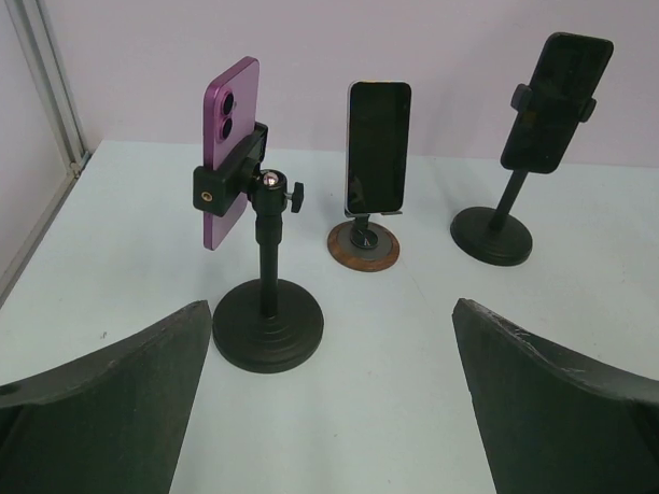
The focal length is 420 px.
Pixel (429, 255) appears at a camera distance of 54 cm.
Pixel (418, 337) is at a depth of 44 cm.
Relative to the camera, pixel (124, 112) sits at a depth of 64 cm.
